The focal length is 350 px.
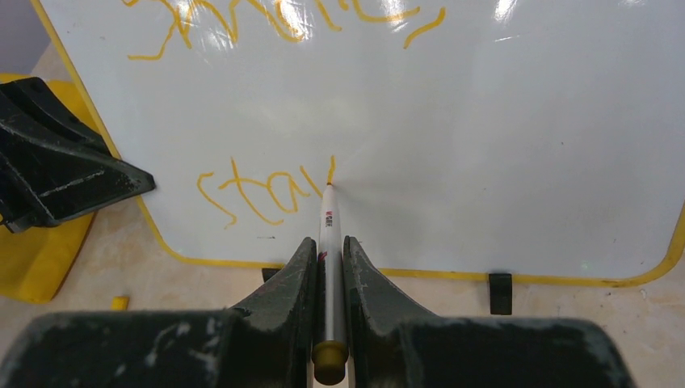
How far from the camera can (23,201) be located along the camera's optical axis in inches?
9.93

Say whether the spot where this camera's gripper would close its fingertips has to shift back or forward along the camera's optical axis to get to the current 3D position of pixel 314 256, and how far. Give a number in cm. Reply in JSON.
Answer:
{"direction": "back", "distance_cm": 2.9}

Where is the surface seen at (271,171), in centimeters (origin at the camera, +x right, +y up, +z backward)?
(-4.7, 1.6, -22.8)

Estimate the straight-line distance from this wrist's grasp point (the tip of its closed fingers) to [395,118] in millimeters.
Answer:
80

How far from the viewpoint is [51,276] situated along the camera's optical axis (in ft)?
1.145

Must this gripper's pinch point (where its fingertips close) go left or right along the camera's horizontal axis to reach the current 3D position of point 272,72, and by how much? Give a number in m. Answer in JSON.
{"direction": "left", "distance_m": 0.035}

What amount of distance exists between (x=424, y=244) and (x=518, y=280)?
0.062 metres

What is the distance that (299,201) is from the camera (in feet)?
0.769

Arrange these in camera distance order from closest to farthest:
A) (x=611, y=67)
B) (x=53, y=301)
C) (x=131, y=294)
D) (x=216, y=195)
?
(x=611, y=67) < (x=216, y=195) < (x=131, y=294) < (x=53, y=301)

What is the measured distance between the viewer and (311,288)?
3.76 inches

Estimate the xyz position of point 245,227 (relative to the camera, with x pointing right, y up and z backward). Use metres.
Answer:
(-0.073, -0.023, -0.260)

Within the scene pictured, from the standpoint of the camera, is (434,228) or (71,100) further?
(71,100)

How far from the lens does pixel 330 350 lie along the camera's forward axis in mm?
87

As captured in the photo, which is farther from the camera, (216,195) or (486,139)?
(216,195)

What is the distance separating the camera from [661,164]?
16.3 cm

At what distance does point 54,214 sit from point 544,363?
32.7 centimetres

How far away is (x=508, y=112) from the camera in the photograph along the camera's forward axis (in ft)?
0.559

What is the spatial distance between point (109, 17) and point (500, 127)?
22.7cm

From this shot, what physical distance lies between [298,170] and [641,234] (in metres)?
0.193

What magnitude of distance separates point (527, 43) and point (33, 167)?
32.2cm

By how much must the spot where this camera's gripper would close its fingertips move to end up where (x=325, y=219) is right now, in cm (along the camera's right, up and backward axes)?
(-0.5, 0.9, -1.8)

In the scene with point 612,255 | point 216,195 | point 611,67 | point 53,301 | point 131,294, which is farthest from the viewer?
point 53,301

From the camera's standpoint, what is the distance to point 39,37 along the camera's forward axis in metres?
0.596

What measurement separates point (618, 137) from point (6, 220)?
38.3 cm

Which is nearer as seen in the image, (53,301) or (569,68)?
(569,68)

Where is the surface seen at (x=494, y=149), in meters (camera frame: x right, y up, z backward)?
(0.079, 0.024, -0.181)

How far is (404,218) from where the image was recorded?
0.218 meters
